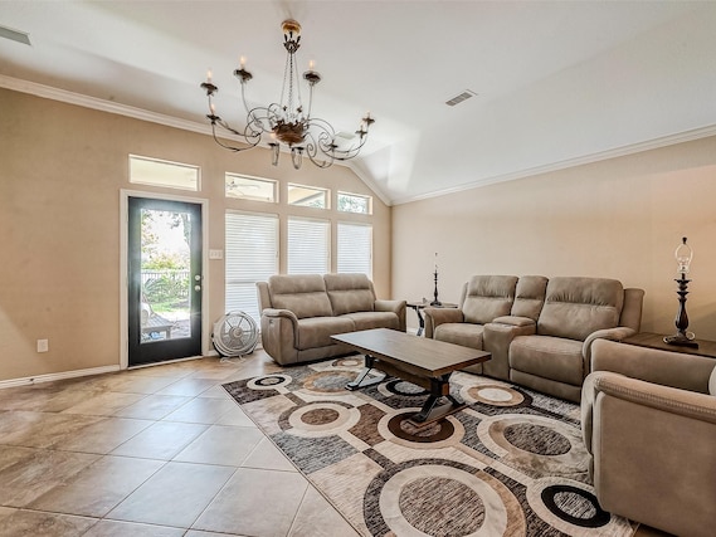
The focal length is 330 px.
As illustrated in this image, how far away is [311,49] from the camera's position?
275 cm

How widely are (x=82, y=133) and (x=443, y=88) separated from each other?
393cm

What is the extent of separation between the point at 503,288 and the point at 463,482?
9.43 feet

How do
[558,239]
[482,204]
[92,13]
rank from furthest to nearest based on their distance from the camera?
[482,204], [558,239], [92,13]

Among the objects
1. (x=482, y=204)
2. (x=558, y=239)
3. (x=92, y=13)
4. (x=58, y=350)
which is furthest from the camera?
(x=482, y=204)

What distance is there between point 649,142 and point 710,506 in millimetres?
3442

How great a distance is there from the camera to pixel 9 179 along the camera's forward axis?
321 cm

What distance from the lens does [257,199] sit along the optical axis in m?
4.82

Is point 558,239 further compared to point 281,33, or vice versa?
point 558,239

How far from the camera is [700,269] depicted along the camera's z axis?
3.12m

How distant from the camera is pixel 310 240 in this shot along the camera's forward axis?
538 centimetres

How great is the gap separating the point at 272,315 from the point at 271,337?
0.28 meters

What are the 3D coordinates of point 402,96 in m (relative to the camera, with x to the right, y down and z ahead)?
(0.47, -1.86, 3.52)

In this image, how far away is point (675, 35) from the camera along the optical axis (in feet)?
8.07

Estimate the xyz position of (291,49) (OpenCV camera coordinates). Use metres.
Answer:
(-0.52, -1.71, 2.54)

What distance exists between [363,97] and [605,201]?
117 inches

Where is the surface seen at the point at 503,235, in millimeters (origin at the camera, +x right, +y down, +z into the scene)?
(2078, -466, 4674)

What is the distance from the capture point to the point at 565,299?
3.62 metres

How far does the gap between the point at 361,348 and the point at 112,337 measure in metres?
2.98

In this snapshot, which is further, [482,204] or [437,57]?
[482,204]

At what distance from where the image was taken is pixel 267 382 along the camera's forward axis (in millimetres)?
3334

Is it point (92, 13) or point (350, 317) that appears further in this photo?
point (350, 317)

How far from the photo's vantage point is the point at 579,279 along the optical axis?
358 centimetres
